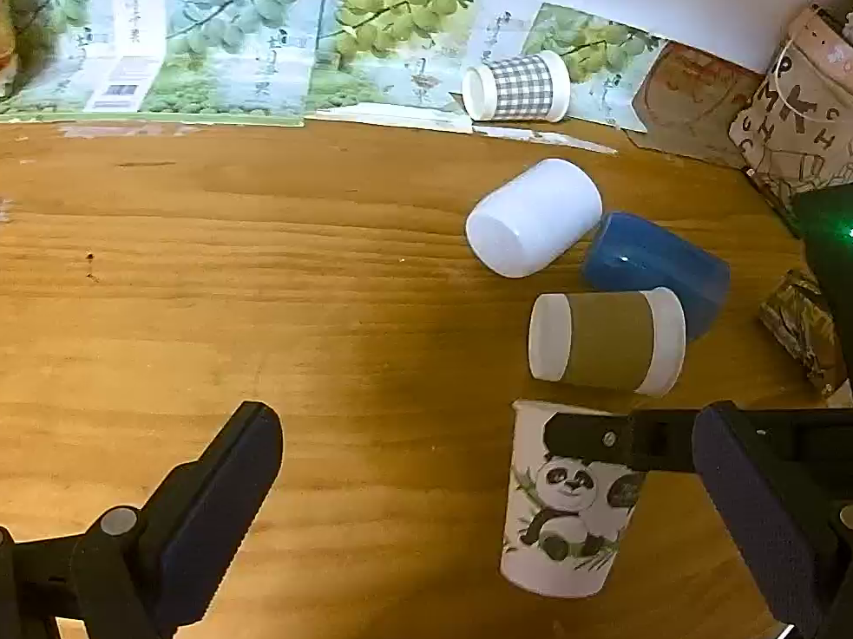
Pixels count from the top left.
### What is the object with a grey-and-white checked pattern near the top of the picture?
It is a cup lying on its side.

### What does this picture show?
Several cups, including a blue one and one with a panda design, lie on a wooden table between the black jaws of a gripper.

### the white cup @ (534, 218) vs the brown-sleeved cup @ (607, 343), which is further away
the white cup

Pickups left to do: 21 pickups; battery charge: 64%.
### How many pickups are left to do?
21 pickups

